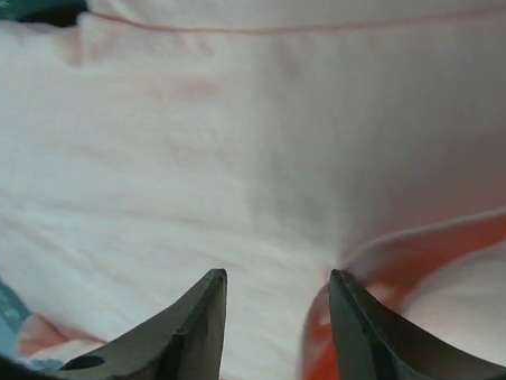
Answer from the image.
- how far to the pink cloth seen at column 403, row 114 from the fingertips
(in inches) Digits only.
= 2.7
